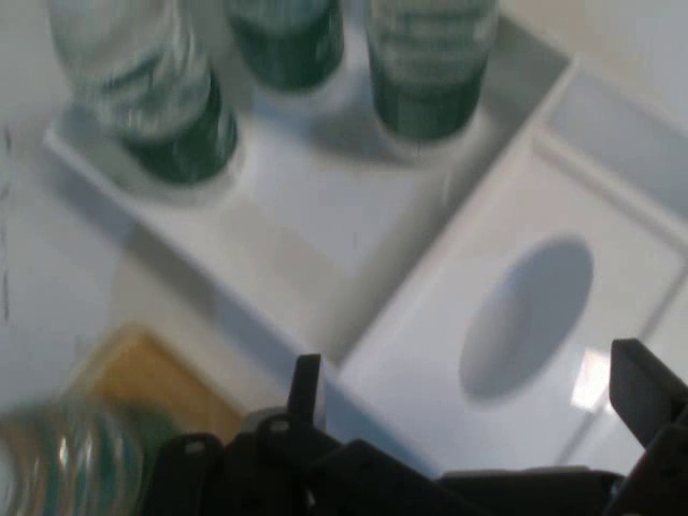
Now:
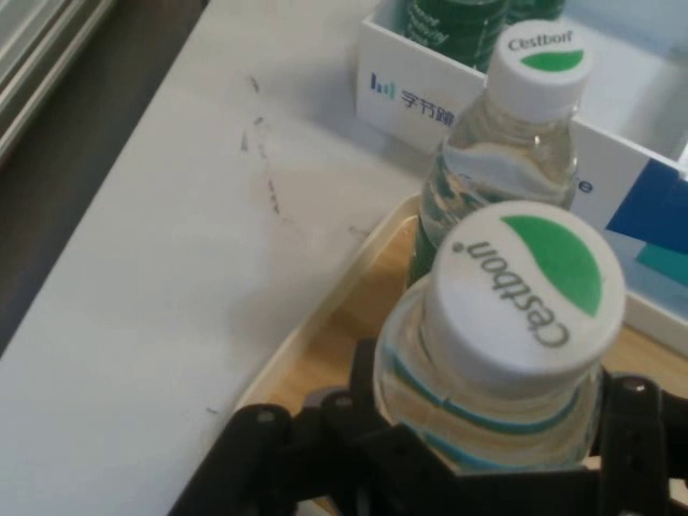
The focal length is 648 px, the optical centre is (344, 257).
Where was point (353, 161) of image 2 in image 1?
[94, 260]
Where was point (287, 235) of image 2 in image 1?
[12, 352]
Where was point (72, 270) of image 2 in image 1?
out of view
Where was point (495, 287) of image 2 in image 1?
out of view
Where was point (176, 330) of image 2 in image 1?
out of view
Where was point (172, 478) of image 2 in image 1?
out of view
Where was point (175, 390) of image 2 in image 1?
out of view
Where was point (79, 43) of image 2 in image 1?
out of view
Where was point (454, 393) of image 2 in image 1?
out of view
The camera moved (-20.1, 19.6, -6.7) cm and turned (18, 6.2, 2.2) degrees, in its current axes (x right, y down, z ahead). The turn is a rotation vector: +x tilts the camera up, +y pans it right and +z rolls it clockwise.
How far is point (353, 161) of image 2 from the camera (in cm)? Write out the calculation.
In image 1: (94, 260)
Lens distortion: small
Without the rotation = (94, 260) rotated by (-18, -6.2, -2.2) degrees = (-4, 489)
Parallax in x = -4 - 353 = -357 px
Pixels from centre = -4 - 344 = -348 px
Depth = (focal length * move right - pixels from centre * move ahead) / parallax = (648 * (-20.1) - (-348) * (-6.7)) / (-357) = (-13024.8 - 2331.6) / (-357) = -15356.4 / (-357) = 43.0 cm
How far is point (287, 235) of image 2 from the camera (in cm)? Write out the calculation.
In image 1: (12, 352)
Lens distortion: small
Without the rotation = (12, 352) rotated by (-18, -6.2, -2.2) degrees = (-118, 611)
Parallax in x = -118 - 287 = -405 px
Pixels from centre = -118 - 344 = -462 px
Depth = (focal length * move right - pixels from centre * move ahead) / parallax = (648 * (-20.1) - (-462) * (-6.7)) / (-405) = (-13024.8 - 3095.4) / (-405) = -16120.2 / (-405) = 39.8 cm
